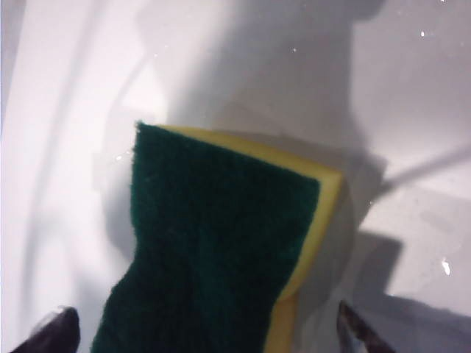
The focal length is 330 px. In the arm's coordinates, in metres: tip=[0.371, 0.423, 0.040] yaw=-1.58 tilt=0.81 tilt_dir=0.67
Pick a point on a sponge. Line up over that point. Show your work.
Sponge: pixel (231, 211)
Spot straight below the gripper: (227, 297)
Error right in the image ≈ 0.002 m
Error up in the image ≈ 0.026 m
Image right, in the arm's axes = (cos(yaw), sin(yaw)) = (cos(-1.58), sin(-1.58)) = (-0.009, -1.000)
Image up, in the arm's axes = (-sin(yaw), cos(yaw)) = (1.000, -0.009)
Move = error right * image right + error up * image up = 0.002 * (-0.009, -1.000) + 0.026 * (1.000, -0.009) = (0.026, -0.002) m
Target = tip + move = (0.371, 0.423) + (0.026, -0.002) = (0.397, 0.421) m
Distance to move = sqrt(0.026^2 + (-0.002)^2) = 0.026 m
Lined up before moving (within 0.02 m)? 0.026 >= 0.02, so no
